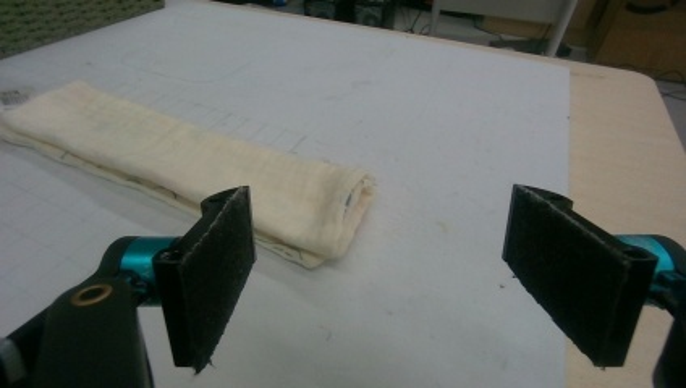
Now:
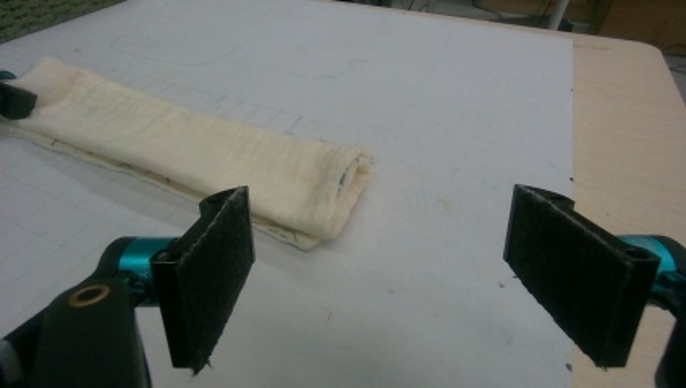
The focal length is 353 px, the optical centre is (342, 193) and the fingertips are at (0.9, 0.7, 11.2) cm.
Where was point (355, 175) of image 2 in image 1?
[360, 196]
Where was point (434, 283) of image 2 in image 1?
[432, 306]
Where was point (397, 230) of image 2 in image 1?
[398, 252]
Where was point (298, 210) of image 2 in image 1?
[306, 231]
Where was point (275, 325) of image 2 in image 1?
[278, 342]
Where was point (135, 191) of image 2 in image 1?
[142, 205]
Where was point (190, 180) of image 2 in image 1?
[198, 196]
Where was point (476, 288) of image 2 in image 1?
[472, 311]
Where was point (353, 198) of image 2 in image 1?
[357, 219]
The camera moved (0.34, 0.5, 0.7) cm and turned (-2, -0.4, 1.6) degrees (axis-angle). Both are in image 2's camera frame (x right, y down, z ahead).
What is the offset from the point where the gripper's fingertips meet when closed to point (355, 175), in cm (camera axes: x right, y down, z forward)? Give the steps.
Match in image 1: (360, 196)
Lens distortion: small
With the camera's turn undone = (360, 196) rotated by (2, 0.4, -1.6) degrees = (362, 183)
Shift in y = 183 - 175 = 8 px, too small to triangulate
Depth by eye ~ 21.0 cm
Right of the camera = (x - centre x) * depth / focal length = (355 - 342) * 21.0 / 353 = 0.8 cm
Down from the camera = (y - centre y) * depth / focal length = (175 - 193) * 21.0 / 353 = -1.1 cm
From the fingertips = (right, down, depth) - fingertips = (0.8, -1.1, 21.0) - (0.9, 0.7, 11.2) = (-0.1, -1.8, 9.8) cm
Between the fingers? no
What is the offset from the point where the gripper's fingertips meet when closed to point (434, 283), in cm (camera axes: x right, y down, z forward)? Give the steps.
Match in image 1: (432, 306)
Lens distortion: small
With the camera's turn undone = (432, 306) rotated by (2, 0.4, -1.6) degrees = (437, 290)
Shift in y = 290 - 283 = 7 px, too small to triangulate
Depth by eye ~ 17.5 cm
Right of the camera = (x - centre x) * depth / focal length = (434 - 342) * 17.5 / 353 = 4.6 cm
Down from the camera = (y - centre y) * depth / focal length = (283 - 193) * 17.5 / 353 = 4.5 cm
From the fingertips = (right, down, depth) - fingertips = (4.6, 4.5, 17.5) - (0.9, 0.7, 11.2) = (3.7, 3.8, 6.3) cm
Between the fingers? no
